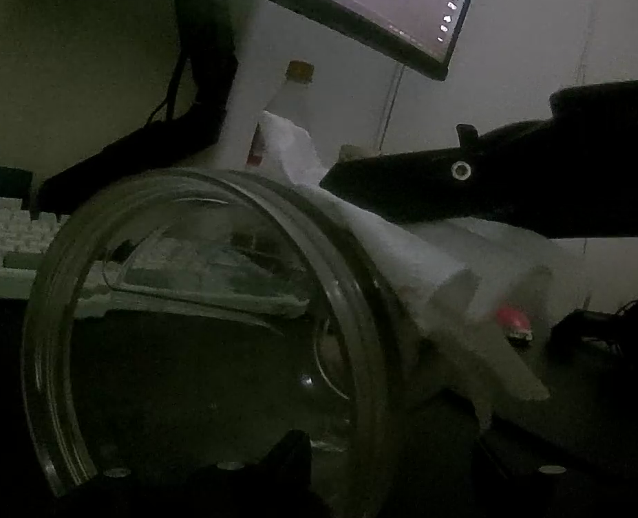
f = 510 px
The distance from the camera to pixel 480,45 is 886 mm.
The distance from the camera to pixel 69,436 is 136 mm.
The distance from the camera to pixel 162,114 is 598 mm.
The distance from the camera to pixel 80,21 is 503 mm.
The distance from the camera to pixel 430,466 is 200 mm.
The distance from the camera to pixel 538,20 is 964 mm.
